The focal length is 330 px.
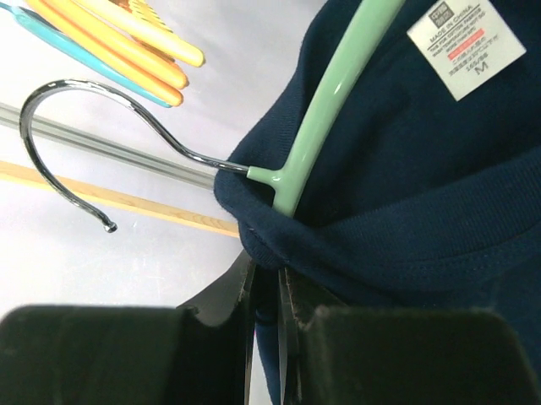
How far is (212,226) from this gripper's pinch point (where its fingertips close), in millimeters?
466

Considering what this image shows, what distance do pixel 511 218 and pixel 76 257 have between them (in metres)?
0.67

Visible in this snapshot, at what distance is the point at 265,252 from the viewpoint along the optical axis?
103 millimetres

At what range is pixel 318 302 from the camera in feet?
0.27

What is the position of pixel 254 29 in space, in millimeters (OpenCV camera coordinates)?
(-36, -354, 647)

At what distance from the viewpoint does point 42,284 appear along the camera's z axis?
54.2cm

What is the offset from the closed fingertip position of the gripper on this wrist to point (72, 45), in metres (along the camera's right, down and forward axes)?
(-0.136, -0.131, 0.077)

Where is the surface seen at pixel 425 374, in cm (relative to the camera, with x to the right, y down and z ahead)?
(1.4, 1.6, 3.1)

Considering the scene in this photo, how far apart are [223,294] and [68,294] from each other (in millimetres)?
593

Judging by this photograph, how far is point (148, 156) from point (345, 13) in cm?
80.7

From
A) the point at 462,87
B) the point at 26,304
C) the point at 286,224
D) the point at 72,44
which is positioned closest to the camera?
the point at 286,224

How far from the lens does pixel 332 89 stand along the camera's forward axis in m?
0.08

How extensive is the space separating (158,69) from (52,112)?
2.138 ft

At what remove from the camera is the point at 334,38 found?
11.4 centimetres

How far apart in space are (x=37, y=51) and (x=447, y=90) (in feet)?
2.42

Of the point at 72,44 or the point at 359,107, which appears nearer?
the point at 359,107

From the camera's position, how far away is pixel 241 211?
0.10 metres

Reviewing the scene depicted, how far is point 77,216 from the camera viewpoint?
64.8 cm

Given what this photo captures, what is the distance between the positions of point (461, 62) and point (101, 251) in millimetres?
674

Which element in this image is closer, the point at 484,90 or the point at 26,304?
the point at 484,90

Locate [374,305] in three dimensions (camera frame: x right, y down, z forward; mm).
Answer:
(31, 30, 101)

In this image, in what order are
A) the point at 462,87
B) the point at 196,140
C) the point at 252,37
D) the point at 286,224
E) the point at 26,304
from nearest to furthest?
the point at 286,224, the point at 462,87, the point at 26,304, the point at 252,37, the point at 196,140

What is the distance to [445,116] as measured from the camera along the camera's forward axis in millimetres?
122

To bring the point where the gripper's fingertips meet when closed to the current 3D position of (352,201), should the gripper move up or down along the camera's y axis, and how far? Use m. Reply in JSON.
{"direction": "up", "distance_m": 0.021}

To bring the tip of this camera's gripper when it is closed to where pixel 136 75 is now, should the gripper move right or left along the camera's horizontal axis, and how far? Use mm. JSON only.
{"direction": "left", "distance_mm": 85}

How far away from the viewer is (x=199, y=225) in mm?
587

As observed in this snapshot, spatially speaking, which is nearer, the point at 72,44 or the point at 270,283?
the point at 270,283
